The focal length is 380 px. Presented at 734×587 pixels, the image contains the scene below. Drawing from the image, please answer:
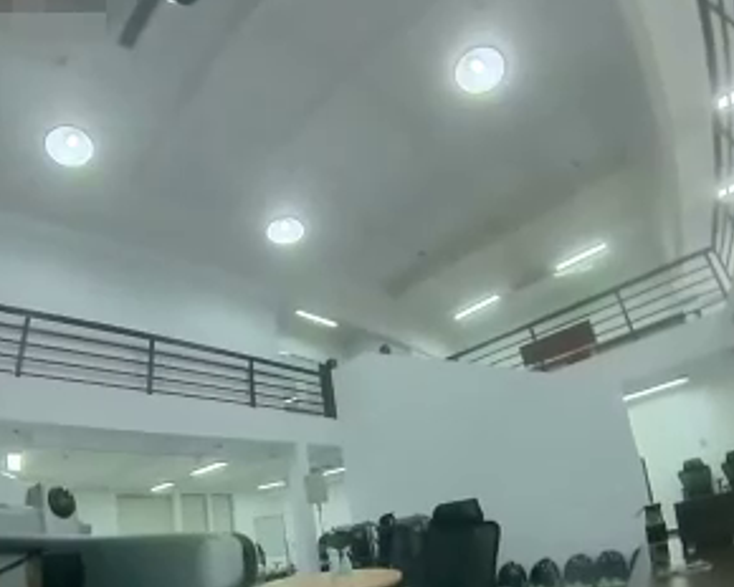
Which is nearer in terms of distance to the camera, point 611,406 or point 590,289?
point 611,406

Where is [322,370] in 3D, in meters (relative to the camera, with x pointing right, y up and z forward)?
(-0.840, -1.461, 7.220)

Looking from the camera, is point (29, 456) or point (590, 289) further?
point (590, 289)

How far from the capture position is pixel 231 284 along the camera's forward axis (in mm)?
6533

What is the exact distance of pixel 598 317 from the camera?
5980 mm

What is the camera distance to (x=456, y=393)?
553.5cm

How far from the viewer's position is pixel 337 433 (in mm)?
6575

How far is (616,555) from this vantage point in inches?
127.58

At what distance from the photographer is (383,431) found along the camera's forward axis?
5879 millimetres

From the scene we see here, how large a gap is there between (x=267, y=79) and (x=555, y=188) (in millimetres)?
4316

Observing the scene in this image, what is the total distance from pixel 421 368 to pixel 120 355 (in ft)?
14.797

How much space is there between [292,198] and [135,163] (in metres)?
2.149

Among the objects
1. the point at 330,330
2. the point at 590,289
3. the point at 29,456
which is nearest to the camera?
the point at 29,456

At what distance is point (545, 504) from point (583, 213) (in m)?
4.571

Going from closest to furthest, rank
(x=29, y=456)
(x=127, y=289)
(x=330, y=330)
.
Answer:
(x=29, y=456), (x=127, y=289), (x=330, y=330)

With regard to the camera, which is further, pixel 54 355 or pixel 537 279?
pixel 537 279

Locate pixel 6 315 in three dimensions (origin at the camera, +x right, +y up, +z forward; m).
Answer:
(-4.297, 0.052, 3.499)

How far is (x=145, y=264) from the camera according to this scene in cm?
547.9

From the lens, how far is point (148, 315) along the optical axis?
5.022 meters

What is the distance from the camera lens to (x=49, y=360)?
3.633 m

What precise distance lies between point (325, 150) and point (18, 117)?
371.8 centimetres

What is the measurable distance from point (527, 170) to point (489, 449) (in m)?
3.974

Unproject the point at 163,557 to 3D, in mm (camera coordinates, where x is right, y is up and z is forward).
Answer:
(-95, -119, 132)
